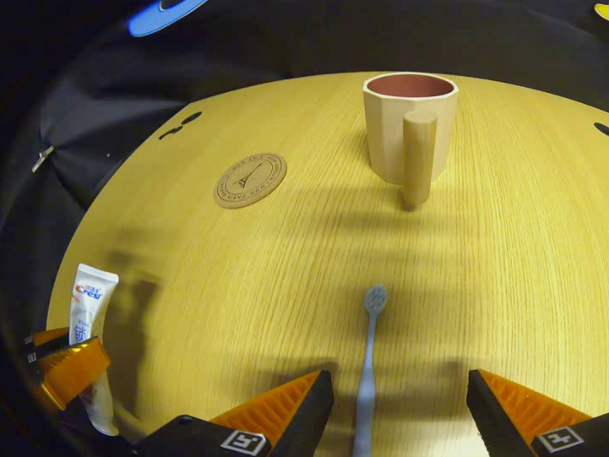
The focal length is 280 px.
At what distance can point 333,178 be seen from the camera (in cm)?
26.7

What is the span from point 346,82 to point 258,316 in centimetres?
46.3

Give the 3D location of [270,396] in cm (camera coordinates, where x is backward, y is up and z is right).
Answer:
(-10.9, -8.9, -2.4)

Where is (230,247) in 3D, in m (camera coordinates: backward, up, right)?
(-0.249, -0.018, -0.071)

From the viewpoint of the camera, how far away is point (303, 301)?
7.57 inches

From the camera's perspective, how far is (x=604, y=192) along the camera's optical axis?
159mm

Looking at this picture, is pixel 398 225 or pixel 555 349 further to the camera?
pixel 398 225

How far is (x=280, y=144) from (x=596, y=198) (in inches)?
15.11

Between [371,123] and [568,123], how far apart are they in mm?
351

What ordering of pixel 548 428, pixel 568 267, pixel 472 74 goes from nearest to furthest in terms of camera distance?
pixel 548 428, pixel 568 267, pixel 472 74

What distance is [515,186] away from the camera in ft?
0.651

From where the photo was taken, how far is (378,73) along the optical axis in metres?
0.444

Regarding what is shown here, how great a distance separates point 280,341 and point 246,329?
31 mm

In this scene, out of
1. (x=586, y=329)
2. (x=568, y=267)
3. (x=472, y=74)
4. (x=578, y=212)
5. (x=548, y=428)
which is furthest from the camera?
(x=472, y=74)

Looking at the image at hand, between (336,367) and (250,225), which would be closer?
(336,367)

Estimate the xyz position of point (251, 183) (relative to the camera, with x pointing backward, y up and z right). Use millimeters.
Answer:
(-300, 57, -62)

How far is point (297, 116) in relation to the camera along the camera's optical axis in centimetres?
38.5

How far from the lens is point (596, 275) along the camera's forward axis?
0.119 metres

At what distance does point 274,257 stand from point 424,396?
16.4cm

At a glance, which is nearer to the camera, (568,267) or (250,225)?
(568,267)

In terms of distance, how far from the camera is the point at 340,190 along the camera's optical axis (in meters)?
0.253

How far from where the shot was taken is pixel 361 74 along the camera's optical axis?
0.456 meters

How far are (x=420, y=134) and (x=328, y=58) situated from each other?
1.455 ft
